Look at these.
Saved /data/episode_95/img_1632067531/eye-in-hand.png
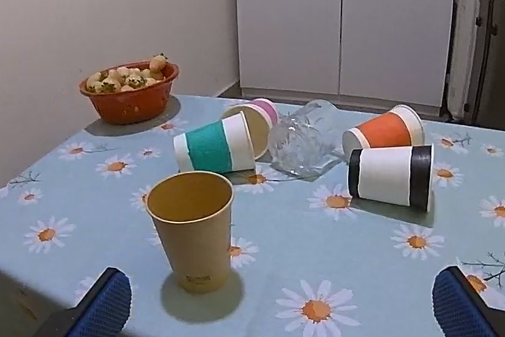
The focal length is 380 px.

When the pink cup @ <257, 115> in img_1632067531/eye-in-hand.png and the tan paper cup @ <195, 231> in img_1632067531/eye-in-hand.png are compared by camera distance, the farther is the pink cup.
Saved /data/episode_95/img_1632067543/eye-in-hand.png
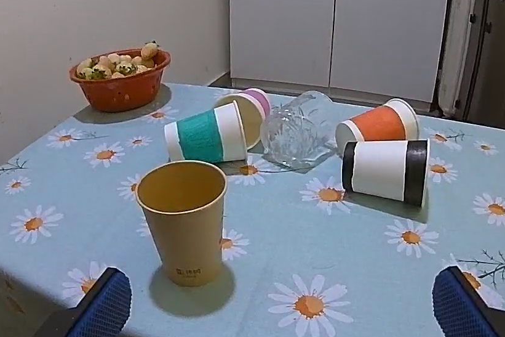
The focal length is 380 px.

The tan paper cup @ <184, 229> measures 57mm across.
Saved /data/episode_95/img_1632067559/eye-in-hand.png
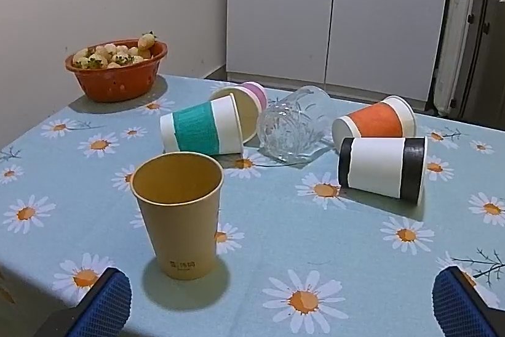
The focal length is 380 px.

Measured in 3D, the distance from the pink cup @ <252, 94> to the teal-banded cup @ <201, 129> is 89mm.
